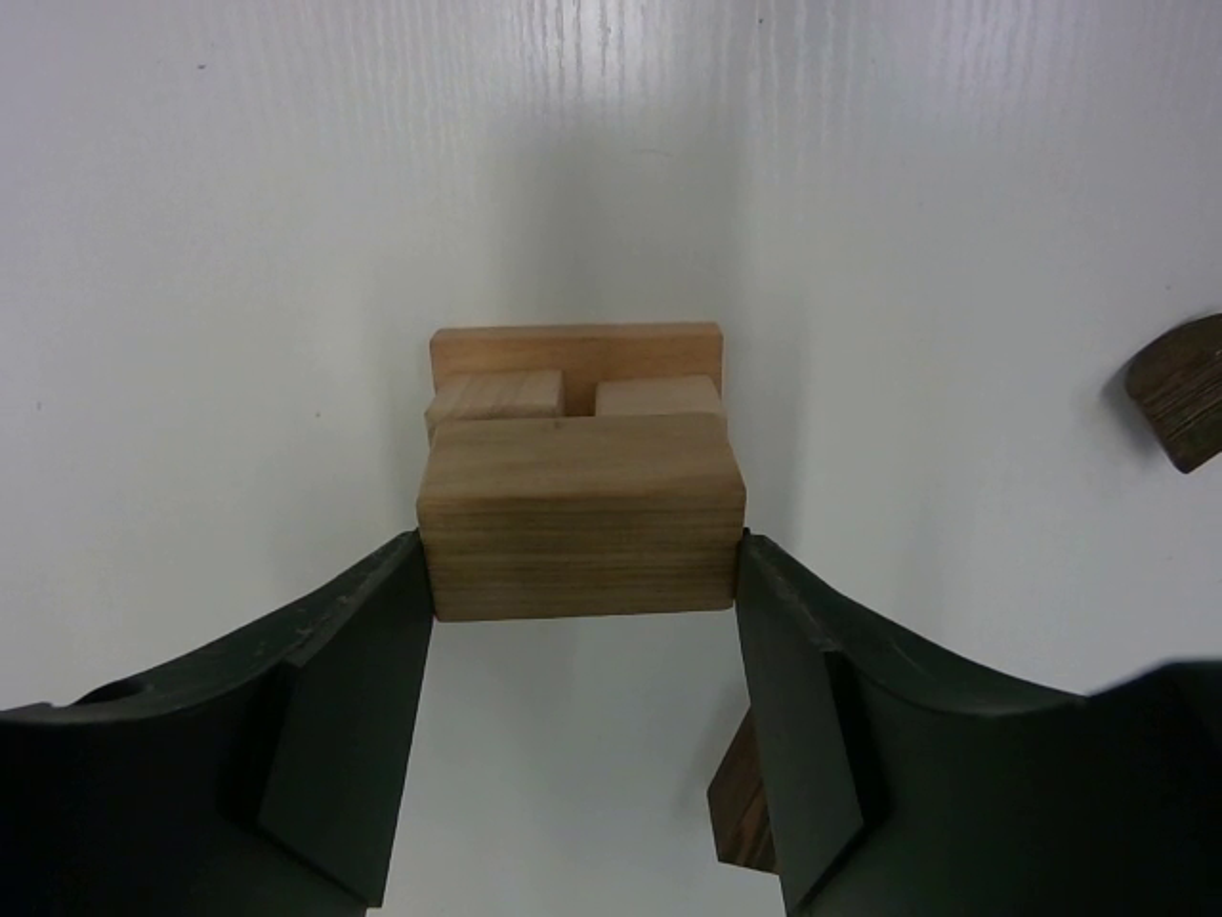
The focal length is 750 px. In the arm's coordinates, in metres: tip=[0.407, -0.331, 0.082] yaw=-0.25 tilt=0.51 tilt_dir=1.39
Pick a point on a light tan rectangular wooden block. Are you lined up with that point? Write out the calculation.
Light tan rectangular wooden block: at (577, 522)
Where the gripper would land: (584, 552)
Gap right in the image ~ -0.001 m
Gap up in the image ~ 0.010 m
Image right, in the arm's axes = (cos(yaw), sin(yaw)) = (cos(-0.25), sin(-0.25)) = (0.969, -0.247)
Image up, in the arm's axes = (-sin(yaw), cos(yaw)) = (0.247, 0.969)
Move = gap right * image right + gap up * image up = -0.001 * (0.969, -0.247) + 0.010 * (0.247, 0.969) = (0.002, 0.010) m
New position = tip + move = (0.407, -0.331) + (0.002, 0.010) = (0.409, -0.321) m
Distance to move = sqrt(0.002**2 + 0.010**2) = 0.010 m
Lined up (within 0.02 m)? 0.010 < 0.02, so yes
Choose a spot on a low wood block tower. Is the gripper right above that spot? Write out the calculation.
Low wood block tower: at (575, 352)
Where the gripper would land: (584, 552)
Gap right in the image ~ -0.006 m
Gap up in the image ~ 0.028 m
Image right, in the arm's axes = (cos(yaw), sin(yaw)) = (cos(-0.25), sin(-0.25)) = (0.969, -0.247)
Image up, in the arm's axes = (-sin(yaw), cos(yaw)) = (0.247, 0.969)
Move = gap right * image right + gap up * image up = -0.006 * (0.969, -0.247) + 0.028 * (0.247, 0.969) = (0.001, 0.029) m
New position = tip + move = (0.407, -0.331) + (0.001, 0.029) = (0.408, -0.302) m
Distance to move = sqrt(0.001**2 + 0.029**2) = 0.029 m
Lined up (within 0.02 m)? 0.029 >= 0.02, so no
